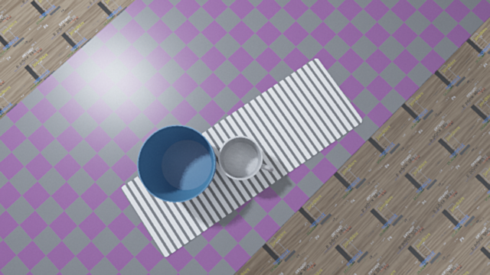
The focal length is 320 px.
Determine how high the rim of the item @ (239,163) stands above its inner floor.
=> 9 centimeters
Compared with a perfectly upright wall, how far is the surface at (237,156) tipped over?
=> 90°
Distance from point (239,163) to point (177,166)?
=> 15 centimeters
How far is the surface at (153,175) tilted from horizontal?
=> 80°
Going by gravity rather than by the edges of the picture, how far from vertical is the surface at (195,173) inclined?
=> 90°
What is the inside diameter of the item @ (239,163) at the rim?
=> 9 centimeters
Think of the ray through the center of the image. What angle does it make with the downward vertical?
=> 6°
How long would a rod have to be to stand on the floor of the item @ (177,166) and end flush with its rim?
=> 12 centimeters
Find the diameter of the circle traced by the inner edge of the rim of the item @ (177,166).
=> 16 centimeters
